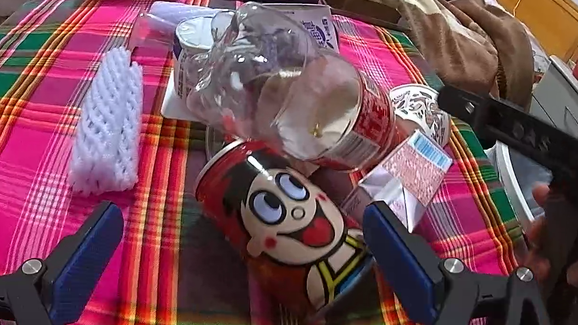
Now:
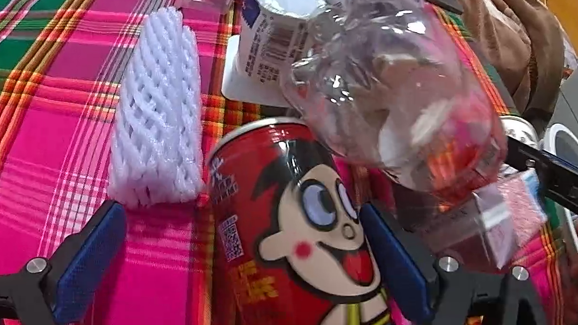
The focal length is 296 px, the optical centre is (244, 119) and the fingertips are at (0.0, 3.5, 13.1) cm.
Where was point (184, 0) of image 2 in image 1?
[139, 40]
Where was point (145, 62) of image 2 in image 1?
[99, 89]
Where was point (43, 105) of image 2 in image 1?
[26, 123]
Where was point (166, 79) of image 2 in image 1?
[113, 101]
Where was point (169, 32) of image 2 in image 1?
[118, 66]
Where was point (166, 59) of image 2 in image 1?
[114, 86]
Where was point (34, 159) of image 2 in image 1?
[17, 163]
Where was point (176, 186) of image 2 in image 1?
[115, 177]
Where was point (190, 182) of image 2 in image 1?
[125, 174]
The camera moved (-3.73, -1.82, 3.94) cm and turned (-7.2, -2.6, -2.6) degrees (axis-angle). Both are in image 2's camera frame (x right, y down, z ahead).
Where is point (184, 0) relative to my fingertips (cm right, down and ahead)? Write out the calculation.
In image 1: (139, 40)
Lens distortion: too large to triangulate
Depth by eye ≈ 21.3 cm
Right of the camera ≈ -4.7 cm
Down from the camera ≈ -9.2 cm
From the fingertips = (right, down, depth) - fingertips = (-4.7, -9.2, 21.3) - (0.0, 3.5, 13.1) = (-4.7, -12.7, 8.2) cm
Between the fingers? no
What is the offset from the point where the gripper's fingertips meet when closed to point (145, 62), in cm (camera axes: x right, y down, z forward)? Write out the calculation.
In image 1: (99, 89)
Lens distortion: too large to triangulate
Depth by eye ≈ 13.8 cm
Right of the camera ≈ -4.9 cm
Down from the camera ≈ -2.8 cm
From the fingertips = (right, down, depth) - fingertips = (-4.9, -2.8, 13.8) - (0.0, 3.5, 13.1) = (-4.9, -6.3, 0.7) cm
Between the fingers? no
